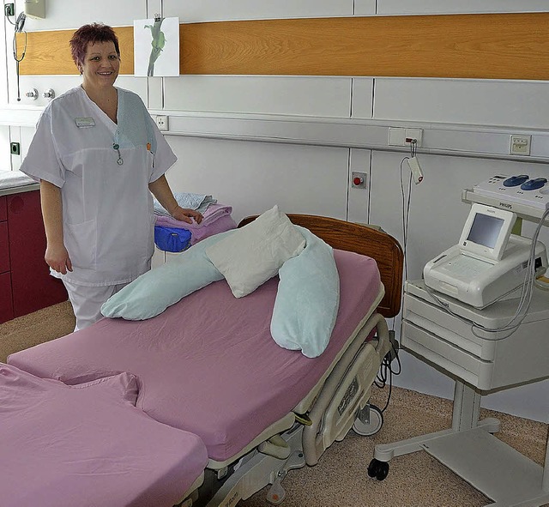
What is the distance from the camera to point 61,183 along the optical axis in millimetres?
2586

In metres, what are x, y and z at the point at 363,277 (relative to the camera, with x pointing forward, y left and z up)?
(2.54, -0.33, -0.09)

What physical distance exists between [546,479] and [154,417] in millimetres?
1345

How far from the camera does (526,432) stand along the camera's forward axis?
9.29ft

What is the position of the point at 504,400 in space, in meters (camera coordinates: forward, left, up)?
(2.95, -0.98, -0.62)

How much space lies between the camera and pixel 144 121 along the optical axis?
9.16 ft

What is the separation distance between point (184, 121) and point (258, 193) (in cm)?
53

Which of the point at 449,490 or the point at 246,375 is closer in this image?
the point at 246,375

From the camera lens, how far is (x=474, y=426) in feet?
8.86

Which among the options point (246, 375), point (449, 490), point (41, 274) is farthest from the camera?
point (41, 274)

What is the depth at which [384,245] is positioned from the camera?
2824 mm

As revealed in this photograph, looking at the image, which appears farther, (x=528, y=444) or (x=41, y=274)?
(x=41, y=274)

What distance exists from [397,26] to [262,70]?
67 cm

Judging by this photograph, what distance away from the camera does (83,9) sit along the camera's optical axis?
12.2 feet

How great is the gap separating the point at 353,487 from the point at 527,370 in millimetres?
731

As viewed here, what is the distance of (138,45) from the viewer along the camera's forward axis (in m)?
3.50

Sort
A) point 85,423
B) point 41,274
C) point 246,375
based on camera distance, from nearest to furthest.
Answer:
1. point 85,423
2. point 246,375
3. point 41,274

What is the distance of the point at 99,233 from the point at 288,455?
1202 mm

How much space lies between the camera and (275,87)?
10.5 feet

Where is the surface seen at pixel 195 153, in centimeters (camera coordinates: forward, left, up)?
(352, 40, 51)

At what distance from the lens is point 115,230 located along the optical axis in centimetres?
272

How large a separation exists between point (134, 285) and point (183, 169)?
48.0 inches

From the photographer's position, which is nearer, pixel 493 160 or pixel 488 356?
pixel 488 356
